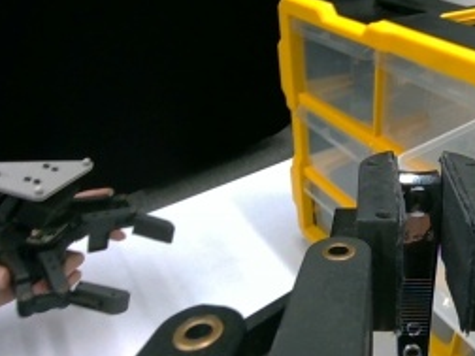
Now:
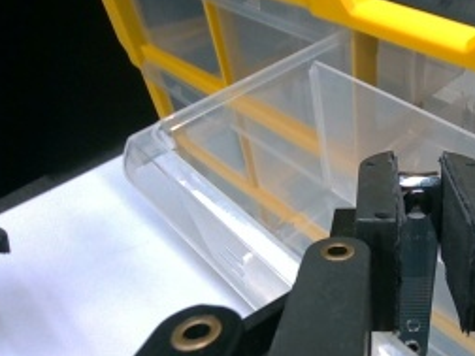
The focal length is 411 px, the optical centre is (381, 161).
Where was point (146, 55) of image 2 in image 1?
[301, 101]
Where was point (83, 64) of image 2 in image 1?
[194, 97]
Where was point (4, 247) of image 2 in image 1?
[169, 238]
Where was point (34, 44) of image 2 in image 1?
[162, 77]
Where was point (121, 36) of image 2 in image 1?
[285, 84]
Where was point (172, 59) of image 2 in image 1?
[325, 106]
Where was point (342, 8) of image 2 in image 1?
out of view
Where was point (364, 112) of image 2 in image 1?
out of view
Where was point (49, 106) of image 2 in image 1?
[160, 129]
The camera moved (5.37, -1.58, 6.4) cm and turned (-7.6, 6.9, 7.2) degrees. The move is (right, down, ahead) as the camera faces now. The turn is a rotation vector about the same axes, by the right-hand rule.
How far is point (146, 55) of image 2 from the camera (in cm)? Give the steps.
Same point in image 1: (301, 101)
Lens distortion: small
With the camera's turn undone = (301, 101) rotated by (7.6, -6.9, -7.2) degrees = (234, 56)
Parallax in x = 234 - 146 = 88 px
Pixels from centre = 234 - 381 = -147 px
Depth = (focal length * move right - pixels from centre * move ahead) / parallax = (411 * 5.37 - (-147) * 6.4) / 88 = (2207.07 - (-940.8)) / 88 = 3147.87 / 88 = 35.8 cm
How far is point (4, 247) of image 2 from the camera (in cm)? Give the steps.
Same point in image 1: (169, 238)
Lens distortion: small
With the camera's turn undone = (169, 238) rotated by (7.6, -6.9, -7.2) degrees = (116, 216)
Parallax in x = 116 - 4 = 112 px
Pixels from centre = 116 - 381 = -265 px
Depth = (focal length * move right - pixels from centre * move ahead) / parallax = (411 * 5.37 - (-265) * 6.4) / 112 = (2207.07 - (-1696)) / 112 = 3903.07 / 112 = 34.8 cm
